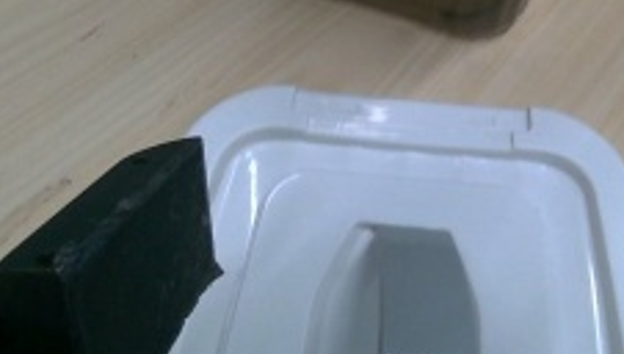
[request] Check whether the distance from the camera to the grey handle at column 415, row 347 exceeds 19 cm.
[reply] no
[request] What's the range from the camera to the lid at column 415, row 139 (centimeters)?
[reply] 22.4
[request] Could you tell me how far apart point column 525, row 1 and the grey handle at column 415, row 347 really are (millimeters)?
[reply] 182
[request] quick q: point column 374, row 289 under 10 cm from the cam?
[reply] no
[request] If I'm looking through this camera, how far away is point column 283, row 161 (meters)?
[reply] 0.228
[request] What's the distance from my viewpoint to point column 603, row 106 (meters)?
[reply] 0.240
